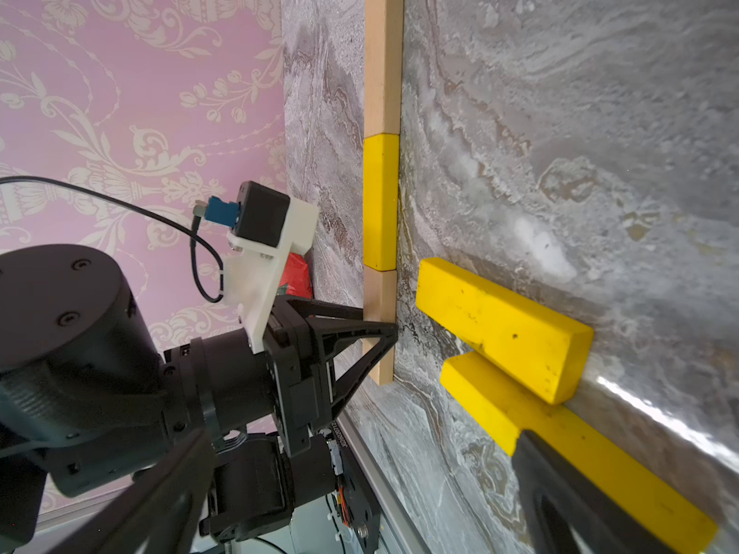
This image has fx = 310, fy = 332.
**By what amount is pixel (244, 222) deeper than pixel (676, 381)?**
Just about 7 cm.

**So how far away from us is pixel (681, 468) in this picture?**
Looks like 10 cm.

**Tell me the distance between the camera and pixel (526, 324).**
Estimated at 13 cm.

